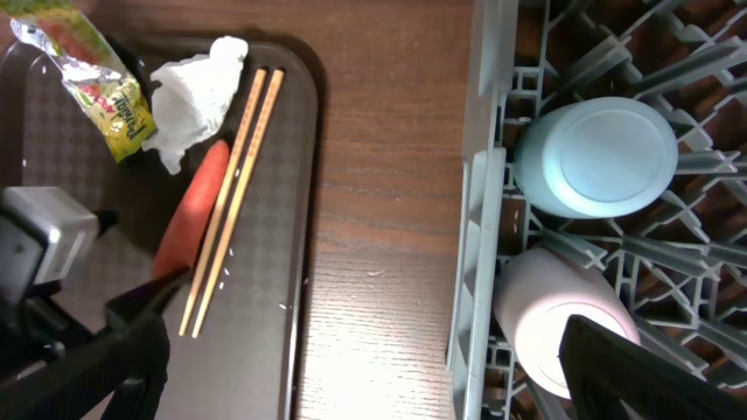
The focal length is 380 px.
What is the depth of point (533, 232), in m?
0.267
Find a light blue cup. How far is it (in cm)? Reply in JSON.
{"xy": [595, 162], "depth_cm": 17.5}
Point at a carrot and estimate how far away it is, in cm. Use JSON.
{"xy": [182, 237], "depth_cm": 30.9}
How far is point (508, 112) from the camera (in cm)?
27.0
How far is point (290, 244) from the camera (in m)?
0.313
